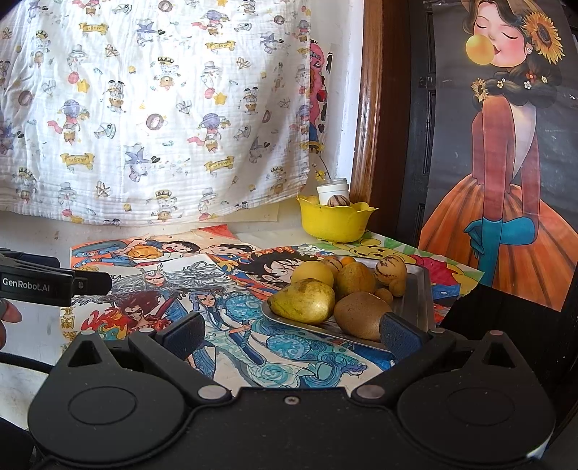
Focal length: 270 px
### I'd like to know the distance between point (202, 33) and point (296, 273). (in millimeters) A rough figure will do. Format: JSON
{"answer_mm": 540}

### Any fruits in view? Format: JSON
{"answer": true}

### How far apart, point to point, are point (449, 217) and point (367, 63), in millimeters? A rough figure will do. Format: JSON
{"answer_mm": 563}

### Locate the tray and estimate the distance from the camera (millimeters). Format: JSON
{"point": [415, 300], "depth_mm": 367}

